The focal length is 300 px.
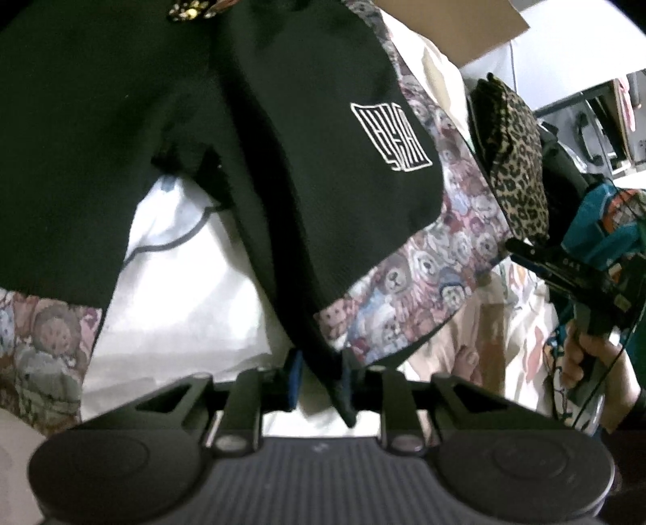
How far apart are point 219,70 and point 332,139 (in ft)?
0.331

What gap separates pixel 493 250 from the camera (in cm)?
31.2

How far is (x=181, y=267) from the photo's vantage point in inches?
6.02

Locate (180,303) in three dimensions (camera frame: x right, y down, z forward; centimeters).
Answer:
(-7.5, 1.5, 15.0)

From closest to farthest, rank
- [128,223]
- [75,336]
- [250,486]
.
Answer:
[250,486] → [75,336] → [128,223]

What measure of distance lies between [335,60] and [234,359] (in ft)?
0.929

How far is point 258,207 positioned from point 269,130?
53mm

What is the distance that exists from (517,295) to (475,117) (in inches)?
11.99

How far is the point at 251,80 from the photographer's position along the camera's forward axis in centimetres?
16.9

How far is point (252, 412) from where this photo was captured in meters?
0.070

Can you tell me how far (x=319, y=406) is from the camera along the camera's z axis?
0.184 metres

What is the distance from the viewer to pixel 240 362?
0.533 ft

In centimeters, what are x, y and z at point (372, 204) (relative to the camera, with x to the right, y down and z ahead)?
(4.1, -5.5, 22.0)

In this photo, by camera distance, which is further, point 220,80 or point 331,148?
point 331,148

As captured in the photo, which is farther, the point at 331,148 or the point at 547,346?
the point at 547,346

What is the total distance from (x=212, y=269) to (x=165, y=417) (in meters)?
0.109

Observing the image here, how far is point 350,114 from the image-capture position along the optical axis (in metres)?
0.232

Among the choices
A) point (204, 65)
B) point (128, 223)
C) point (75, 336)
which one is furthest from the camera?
point (204, 65)

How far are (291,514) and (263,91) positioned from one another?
22.1 cm

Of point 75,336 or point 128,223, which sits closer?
point 75,336

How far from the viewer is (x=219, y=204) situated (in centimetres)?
16.4

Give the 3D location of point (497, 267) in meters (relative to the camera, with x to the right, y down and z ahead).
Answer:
(0.232, -0.012, 0.336)

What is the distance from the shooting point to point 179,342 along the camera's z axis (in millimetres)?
146
